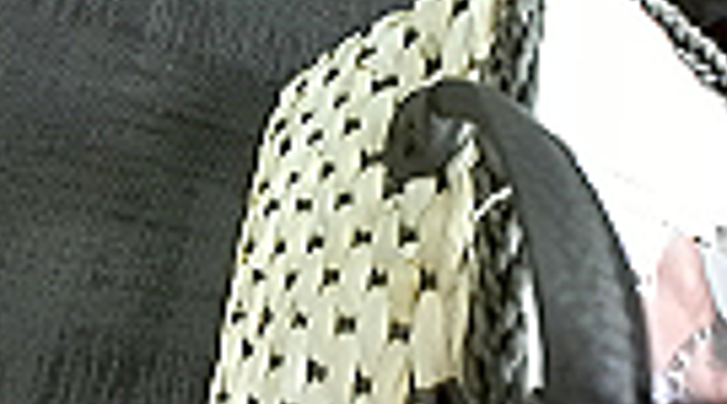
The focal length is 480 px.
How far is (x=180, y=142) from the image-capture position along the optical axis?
0.549 metres

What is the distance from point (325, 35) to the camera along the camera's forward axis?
2.192ft

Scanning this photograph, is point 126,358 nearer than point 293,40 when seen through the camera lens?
Yes

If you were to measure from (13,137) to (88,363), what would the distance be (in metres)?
0.225

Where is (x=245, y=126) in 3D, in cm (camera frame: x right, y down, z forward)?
(-14.2, -9.1, 59.1)

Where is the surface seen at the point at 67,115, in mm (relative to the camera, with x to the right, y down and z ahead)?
(-293, -86, 495)

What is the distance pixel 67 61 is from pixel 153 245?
0.203 m

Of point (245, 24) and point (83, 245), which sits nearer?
point (83, 245)

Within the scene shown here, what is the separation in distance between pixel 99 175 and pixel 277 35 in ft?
0.900

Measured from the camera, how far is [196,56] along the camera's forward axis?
57.0 cm

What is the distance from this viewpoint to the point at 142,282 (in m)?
0.512

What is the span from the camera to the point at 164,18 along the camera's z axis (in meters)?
0.556

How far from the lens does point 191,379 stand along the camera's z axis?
52.5cm

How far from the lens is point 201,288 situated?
21.35 inches

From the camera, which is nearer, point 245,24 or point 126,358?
point 126,358

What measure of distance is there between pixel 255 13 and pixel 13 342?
43.7cm

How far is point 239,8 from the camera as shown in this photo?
0.605m

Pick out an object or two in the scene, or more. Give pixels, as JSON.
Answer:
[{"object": "basket", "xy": [352, 266]}]
